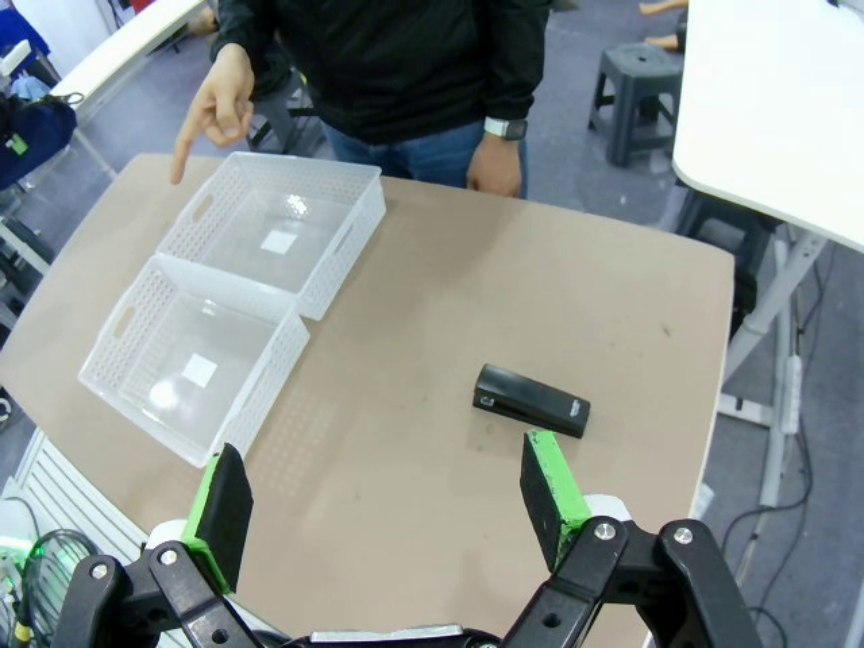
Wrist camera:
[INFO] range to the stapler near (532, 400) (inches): 17.9
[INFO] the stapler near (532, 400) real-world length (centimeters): 11.3
